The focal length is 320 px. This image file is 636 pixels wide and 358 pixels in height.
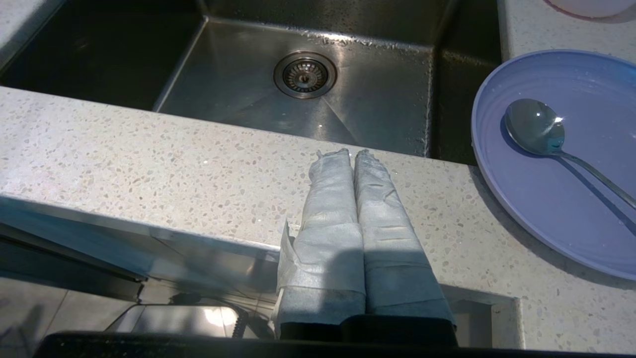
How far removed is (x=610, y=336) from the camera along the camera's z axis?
197 millimetres

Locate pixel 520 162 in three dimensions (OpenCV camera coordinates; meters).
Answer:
(0.156, -0.013, 0.248)

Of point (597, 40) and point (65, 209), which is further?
point (597, 40)

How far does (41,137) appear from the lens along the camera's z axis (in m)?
0.27

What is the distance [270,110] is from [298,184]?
0.35 m

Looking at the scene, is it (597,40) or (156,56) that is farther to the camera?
(156,56)

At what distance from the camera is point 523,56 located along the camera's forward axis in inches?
10.61

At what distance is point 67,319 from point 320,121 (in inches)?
38.31

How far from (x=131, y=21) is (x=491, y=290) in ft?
1.91

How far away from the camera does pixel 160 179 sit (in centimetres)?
24.9

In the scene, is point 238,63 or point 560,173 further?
point 238,63

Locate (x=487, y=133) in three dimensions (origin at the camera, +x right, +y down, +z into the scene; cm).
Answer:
(13.5, -3.8, 25.8)

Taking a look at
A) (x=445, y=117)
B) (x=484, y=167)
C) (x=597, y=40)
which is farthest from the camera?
(x=445, y=117)

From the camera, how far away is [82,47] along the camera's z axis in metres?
0.41

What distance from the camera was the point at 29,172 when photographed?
0.831ft

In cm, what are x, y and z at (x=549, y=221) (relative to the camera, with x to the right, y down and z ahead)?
(16.4, 3.0, 22.7)

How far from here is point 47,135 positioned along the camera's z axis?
0.27 metres

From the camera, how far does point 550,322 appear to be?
20.3 cm

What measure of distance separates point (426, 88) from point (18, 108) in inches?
21.88

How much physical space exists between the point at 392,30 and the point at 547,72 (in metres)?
0.38

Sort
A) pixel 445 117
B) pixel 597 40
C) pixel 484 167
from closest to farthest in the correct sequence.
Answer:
1. pixel 484 167
2. pixel 597 40
3. pixel 445 117

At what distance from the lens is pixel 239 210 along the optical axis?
0.775 ft

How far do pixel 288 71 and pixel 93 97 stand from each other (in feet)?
1.04
